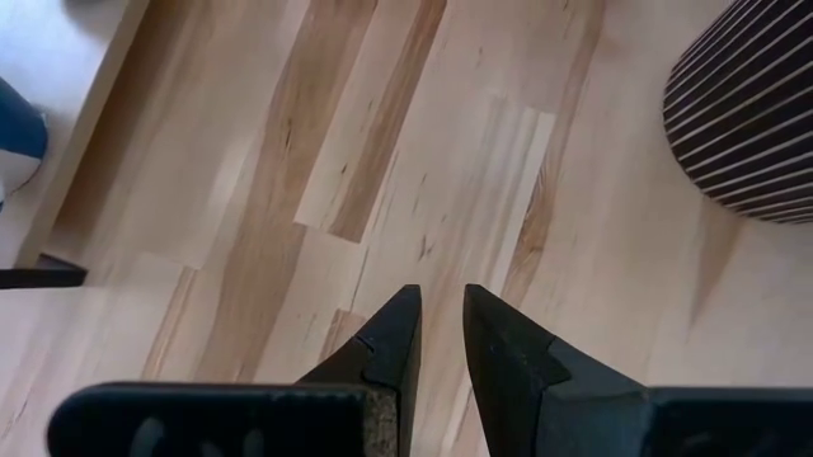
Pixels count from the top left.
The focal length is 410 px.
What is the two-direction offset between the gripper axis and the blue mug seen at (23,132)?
left 20.7 centimetres / up 3.2 centimetres
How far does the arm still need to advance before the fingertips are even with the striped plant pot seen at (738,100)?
9.9 centimetres
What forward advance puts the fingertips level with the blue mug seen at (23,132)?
11.5 centimetres
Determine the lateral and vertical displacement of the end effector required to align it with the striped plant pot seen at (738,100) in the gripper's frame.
right 14.0 centimetres / up 4.8 centimetres
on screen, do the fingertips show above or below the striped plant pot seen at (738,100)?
below
